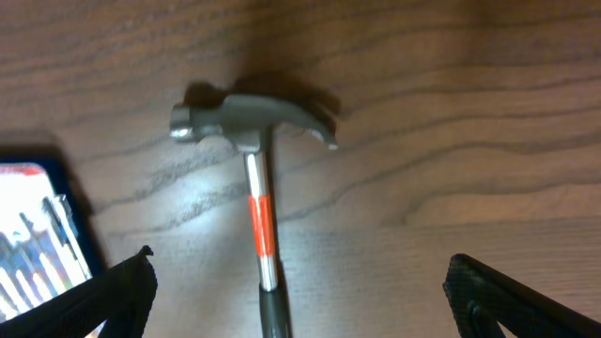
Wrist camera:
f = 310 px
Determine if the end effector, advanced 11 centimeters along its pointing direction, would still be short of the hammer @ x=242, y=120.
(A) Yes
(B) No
B
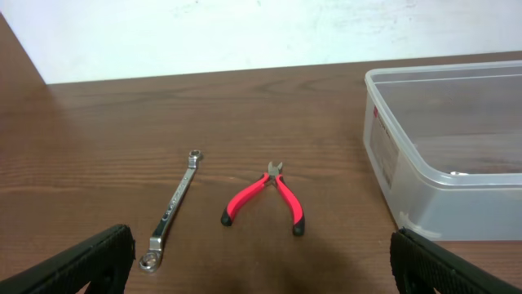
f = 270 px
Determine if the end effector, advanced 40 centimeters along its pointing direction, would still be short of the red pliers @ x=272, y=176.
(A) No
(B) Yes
A
